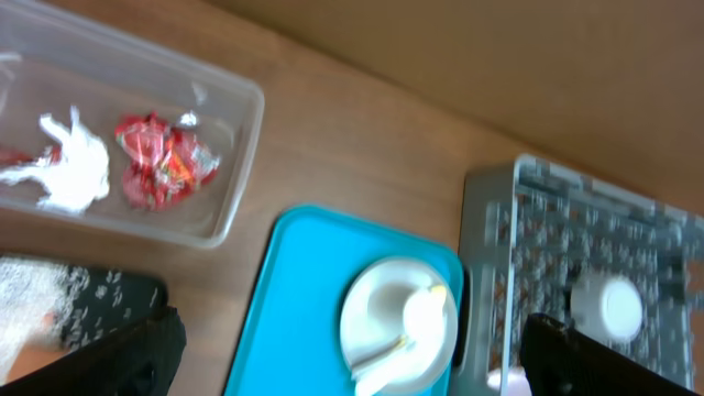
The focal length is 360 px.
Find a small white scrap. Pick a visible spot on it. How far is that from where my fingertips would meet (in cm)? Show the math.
Where the fingertips would meet: pixel (349, 325), depth ≈ 9.5 cm
Small white scrap: pixel (72, 179), depth ≈ 36.6 cm
Ahead = object depth − fingertip depth = 36.6 − 9.5 = 27.1 cm
Right of the fingertips ≈ -29.0 cm
Down from the fingertips ≈ -5.3 cm
Total distance = √(ahead² + right² + down²) = √(27.1² + (-29.0)² + (-5.3)²) = 40.0 cm
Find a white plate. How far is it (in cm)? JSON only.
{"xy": [399, 275], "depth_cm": 52.0}
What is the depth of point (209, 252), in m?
0.441
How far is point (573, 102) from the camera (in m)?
0.533
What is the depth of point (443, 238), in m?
0.573
